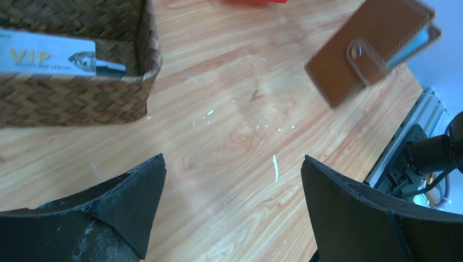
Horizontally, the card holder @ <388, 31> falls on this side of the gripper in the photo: right
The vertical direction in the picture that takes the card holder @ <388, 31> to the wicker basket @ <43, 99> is down.
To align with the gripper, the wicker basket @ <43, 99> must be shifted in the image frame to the right.
